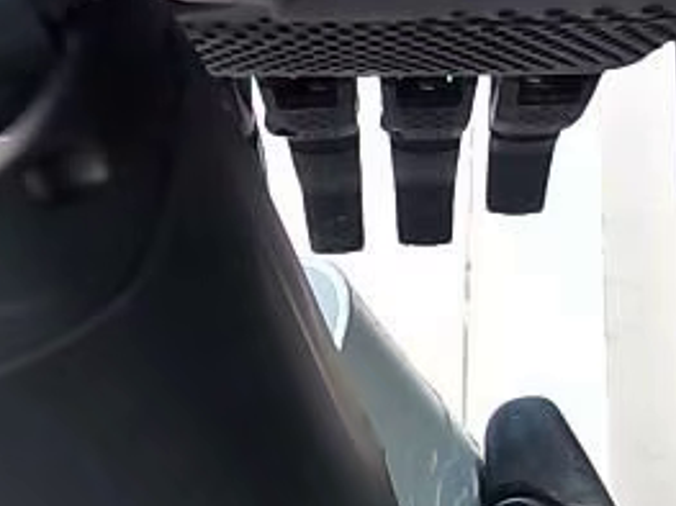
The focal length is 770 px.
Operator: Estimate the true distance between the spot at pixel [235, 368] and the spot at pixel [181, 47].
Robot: 2.6 cm
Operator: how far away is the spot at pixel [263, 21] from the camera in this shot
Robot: 8.1 cm
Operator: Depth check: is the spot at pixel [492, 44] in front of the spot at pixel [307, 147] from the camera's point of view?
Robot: yes
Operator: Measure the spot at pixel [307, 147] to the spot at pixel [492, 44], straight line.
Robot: 6.9 cm
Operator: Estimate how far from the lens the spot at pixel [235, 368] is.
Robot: 6.4 cm
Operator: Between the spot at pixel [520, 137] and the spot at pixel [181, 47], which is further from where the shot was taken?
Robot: the spot at pixel [520, 137]
